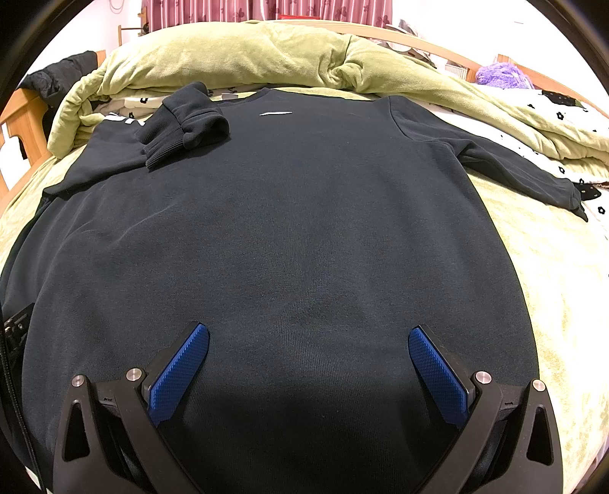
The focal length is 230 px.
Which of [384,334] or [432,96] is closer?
[384,334]

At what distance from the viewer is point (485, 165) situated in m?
0.20

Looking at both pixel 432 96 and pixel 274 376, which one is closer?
pixel 274 376

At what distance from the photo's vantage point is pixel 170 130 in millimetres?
198

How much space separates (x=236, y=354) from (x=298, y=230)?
77mm

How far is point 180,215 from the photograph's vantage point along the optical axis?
0.473ft

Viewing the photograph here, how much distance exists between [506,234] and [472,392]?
0.537 feet

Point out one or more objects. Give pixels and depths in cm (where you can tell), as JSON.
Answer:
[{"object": "flower-print sheet", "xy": [547, 163]}, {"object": "green bed blanket", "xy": [552, 274]}, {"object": "dark navy sweatshirt", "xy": [289, 228], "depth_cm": 13.5}, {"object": "rolled green duvet", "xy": [247, 57]}]

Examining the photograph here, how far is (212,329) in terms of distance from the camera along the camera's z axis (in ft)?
0.31

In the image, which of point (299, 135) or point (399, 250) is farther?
point (299, 135)

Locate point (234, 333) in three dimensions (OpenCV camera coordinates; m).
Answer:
(-0.033, 0.032, 0.095)

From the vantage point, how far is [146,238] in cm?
12.9

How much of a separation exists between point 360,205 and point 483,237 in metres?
0.09

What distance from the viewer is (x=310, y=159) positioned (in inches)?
7.54

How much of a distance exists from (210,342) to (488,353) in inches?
5.16

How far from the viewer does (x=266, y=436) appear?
0.07m

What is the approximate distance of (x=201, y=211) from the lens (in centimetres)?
14.7

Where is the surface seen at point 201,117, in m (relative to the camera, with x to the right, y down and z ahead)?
(-0.115, -0.151, 0.197)
